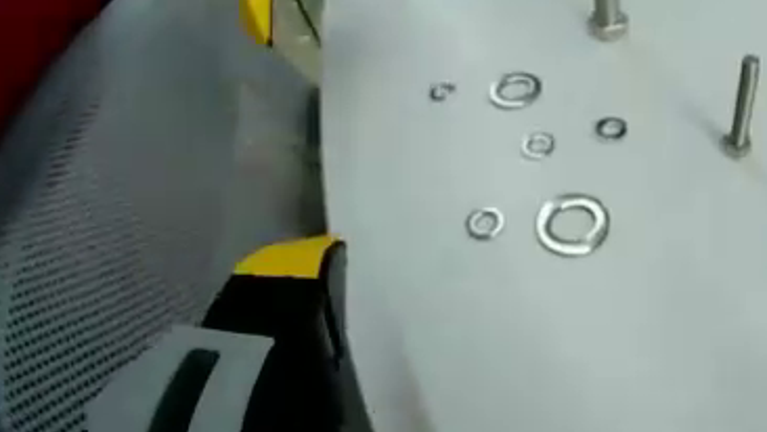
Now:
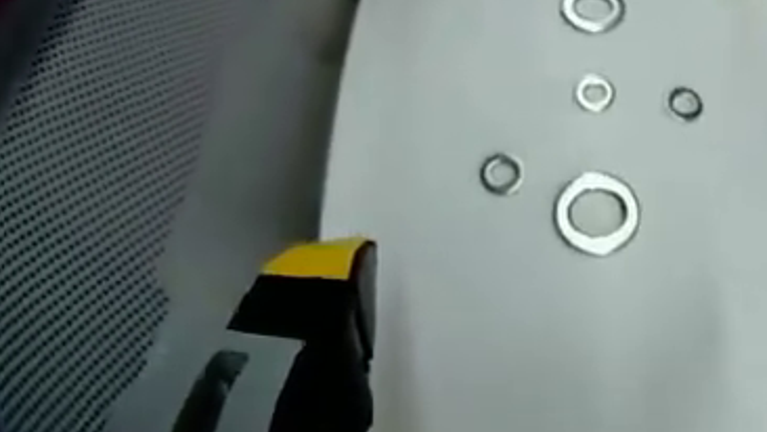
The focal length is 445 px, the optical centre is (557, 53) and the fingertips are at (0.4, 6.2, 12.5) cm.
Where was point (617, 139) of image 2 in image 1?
[566, 170]
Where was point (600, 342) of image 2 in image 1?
[601, 321]
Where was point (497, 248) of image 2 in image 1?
[500, 277]
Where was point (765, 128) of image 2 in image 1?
[683, 120]
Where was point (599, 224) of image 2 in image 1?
[577, 231]
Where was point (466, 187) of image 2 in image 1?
[458, 242]
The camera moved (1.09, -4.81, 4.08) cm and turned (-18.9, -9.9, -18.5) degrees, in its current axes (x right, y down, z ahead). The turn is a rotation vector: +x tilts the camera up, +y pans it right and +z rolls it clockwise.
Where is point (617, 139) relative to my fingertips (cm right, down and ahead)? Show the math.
Match in image 1: (566, 170)
Lens distortion: small
Corrected for the turn = (566, 170) rotated by (18.9, 9.9, 18.5) degrees = (628, 32)
Disparity in y = 32 - 139 = -107 px
Pixels from centre = 32 - 53 = -21 px
Depth = (focal length · move down - pixels from centre · move ahead) / disparity = (445 · (-4.81) - (-21) · 4.08) / (-107) = (-2140.45 - (-85.68)) / (-107) = -2054.77 / (-107) = 19.2 cm
Right of the camera = (x - centre x) · depth / focal length = (617 - 557) · 19.2 / 445 = 2.6 cm
Down from the camera = (y - centre y) · depth / focal length = (139 - 53) · 19.2 / 445 = 3.7 cm
Offset = (right, down, depth) - fingertips = (2.6, 3.7, 19.2) - (0.4, 6.2, 12.5) = (2.2, -2.5, 6.7) cm
Between the fingers? no
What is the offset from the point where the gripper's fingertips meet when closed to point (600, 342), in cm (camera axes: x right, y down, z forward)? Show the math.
Match in image 1: (601, 321)
Lens distortion: large, but it has little effect on this depth
Corrected for the turn = (601, 321) rotated by (18.9, 9.9, 18.5) degrees = (612, 165)
Disparity in y = 165 - 342 = -177 px
Pixels from centre = 165 - 53 = 112 px
Depth = (focal length · move down - pixels from centre · move ahead) / disparity = (445 · (-4.81) - 112 · 4.08) / (-177) = (-2140.45 - 456.96) / (-177) = -2597.41 / (-177) = 14.7 cm
Right of the camera ≈ 1.7 cm
Down from the camera ≈ 11.3 cm
Offset = (right, down, depth) - fingertips = (1.7, 11.3, 14.7) - (0.4, 6.2, 12.5) = (1.3, 5.1, 2.2) cm
Between the fingers? no
